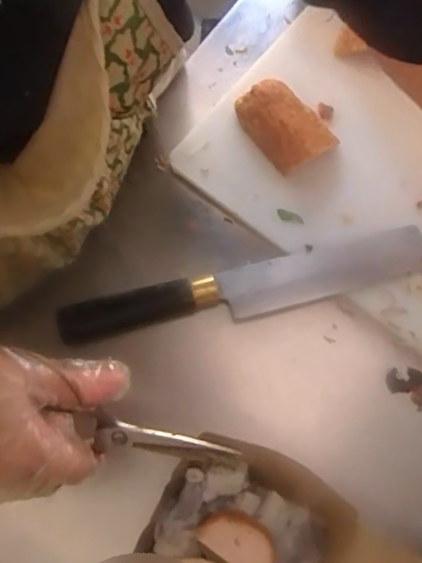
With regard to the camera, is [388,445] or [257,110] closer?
[388,445]

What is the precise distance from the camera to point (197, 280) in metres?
0.47

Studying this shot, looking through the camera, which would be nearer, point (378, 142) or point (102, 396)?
point (102, 396)

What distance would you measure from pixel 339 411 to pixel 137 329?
0.574ft

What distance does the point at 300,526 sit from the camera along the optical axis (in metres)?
0.41

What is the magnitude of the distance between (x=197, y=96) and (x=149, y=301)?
203 millimetres

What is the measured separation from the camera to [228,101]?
530mm

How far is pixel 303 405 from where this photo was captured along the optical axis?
1.517 ft

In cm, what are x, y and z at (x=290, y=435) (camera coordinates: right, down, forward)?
(6.4, 12.2, 45.6)

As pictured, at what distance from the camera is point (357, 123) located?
0.51 meters

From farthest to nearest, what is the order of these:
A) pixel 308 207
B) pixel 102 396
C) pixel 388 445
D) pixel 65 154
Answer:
pixel 308 207, pixel 388 445, pixel 102 396, pixel 65 154

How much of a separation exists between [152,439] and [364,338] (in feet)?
0.64

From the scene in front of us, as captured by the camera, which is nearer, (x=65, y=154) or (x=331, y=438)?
(x=65, y=154)

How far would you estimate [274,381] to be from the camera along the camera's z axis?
46.7 centimetres

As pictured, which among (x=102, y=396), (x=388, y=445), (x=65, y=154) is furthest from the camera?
(x=388, y=445)

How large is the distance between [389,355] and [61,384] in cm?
25.7

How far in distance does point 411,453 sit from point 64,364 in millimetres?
275

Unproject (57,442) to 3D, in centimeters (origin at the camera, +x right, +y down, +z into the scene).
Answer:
(-8.8, 9.3, 34.0)

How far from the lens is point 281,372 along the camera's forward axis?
469mm

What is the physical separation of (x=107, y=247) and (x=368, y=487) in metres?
0.30

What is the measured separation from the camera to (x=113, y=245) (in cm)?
53.1

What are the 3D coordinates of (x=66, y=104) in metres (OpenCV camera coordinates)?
(-0.064, -0.079, 0.264)

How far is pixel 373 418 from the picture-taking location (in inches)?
17.88
